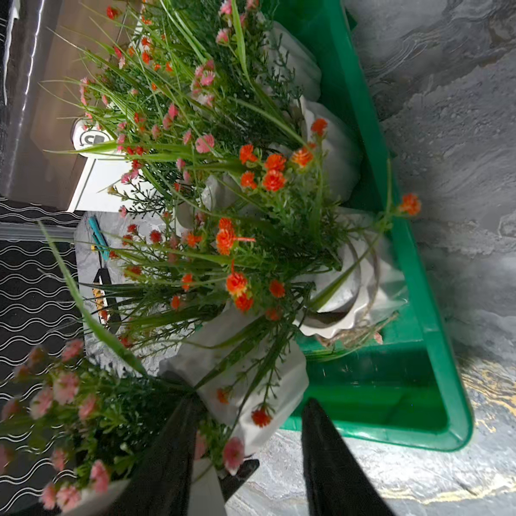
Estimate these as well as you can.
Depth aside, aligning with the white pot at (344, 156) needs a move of seventy-three millimetres right and forty-nine millimetres up.
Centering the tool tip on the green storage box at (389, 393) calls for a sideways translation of one hundred eleven millimetres right.
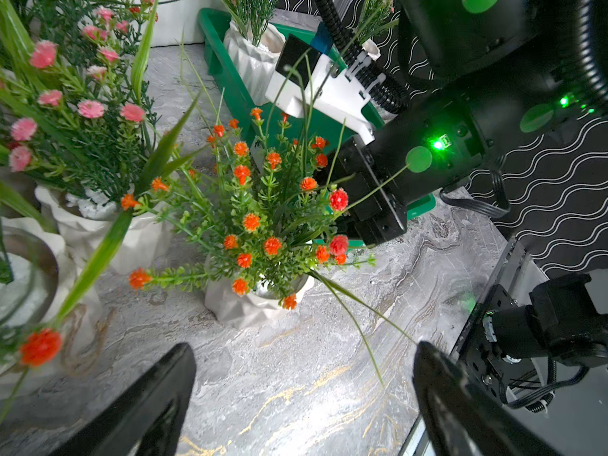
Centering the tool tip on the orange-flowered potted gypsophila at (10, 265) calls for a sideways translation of one hundred sixty-seven millimetres left.
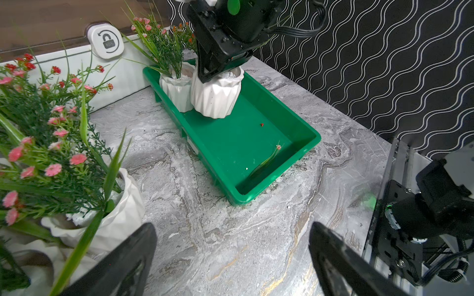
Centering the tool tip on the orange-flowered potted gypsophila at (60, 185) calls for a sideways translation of one hundred fifty-nine millimetres left.
